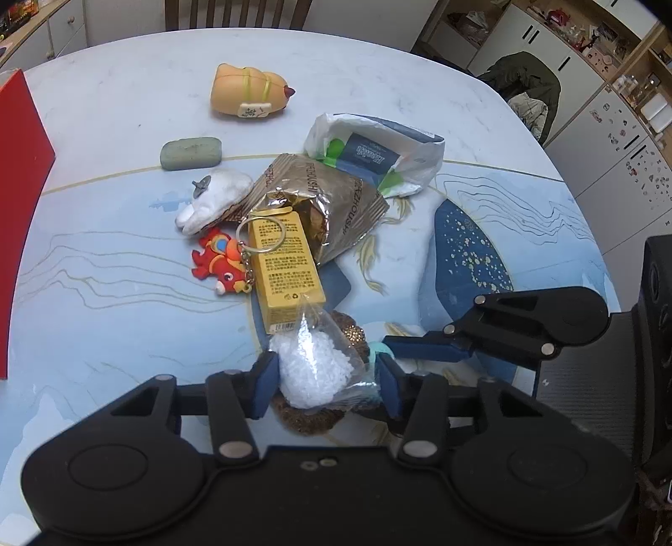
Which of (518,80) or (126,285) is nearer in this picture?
(126,285)

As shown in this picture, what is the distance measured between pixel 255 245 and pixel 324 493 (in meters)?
0.139

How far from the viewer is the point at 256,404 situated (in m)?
0.096

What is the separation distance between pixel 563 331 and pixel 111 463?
0.176m

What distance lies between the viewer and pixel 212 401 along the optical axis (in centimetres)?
7.8

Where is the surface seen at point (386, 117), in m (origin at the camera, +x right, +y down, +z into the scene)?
(0.059, -0.178, 0.294)

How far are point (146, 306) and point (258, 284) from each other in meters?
0.072

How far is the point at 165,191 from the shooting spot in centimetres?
19.2

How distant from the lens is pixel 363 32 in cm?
85.0

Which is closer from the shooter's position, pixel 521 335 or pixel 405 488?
pixel 405 488

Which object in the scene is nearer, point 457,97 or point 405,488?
point 405,488

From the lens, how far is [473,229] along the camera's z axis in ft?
0.865

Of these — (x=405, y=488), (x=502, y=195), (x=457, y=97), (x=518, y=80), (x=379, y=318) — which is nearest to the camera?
(x=405, y=488)

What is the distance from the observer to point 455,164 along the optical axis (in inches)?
11.70

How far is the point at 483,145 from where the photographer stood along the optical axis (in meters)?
0.336

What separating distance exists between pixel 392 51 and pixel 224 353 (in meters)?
0.485

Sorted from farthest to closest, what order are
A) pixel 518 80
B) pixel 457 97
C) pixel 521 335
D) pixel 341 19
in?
pixel 518 80, pixel 341 19, pixel 457 97, pixel 521 335

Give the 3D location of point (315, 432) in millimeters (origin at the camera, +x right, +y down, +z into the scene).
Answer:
(-8, 83, 162)

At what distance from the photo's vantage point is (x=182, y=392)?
8.7 centimetres

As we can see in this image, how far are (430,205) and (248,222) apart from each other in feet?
0.530

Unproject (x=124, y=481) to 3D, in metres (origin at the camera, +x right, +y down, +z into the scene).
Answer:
(-0.039, 0.038, 0.041)

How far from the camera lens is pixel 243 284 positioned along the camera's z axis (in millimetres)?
175

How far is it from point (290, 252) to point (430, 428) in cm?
12.3
